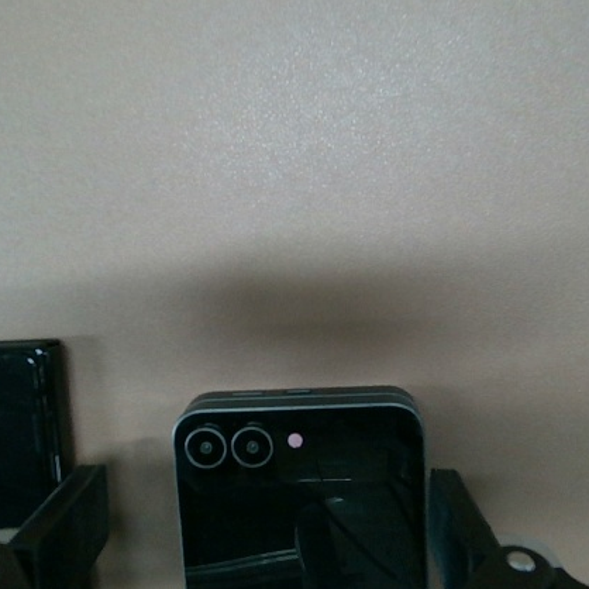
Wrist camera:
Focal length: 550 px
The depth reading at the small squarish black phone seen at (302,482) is fifteen centimetres.
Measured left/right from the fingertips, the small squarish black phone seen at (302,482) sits one centimetre to the right.
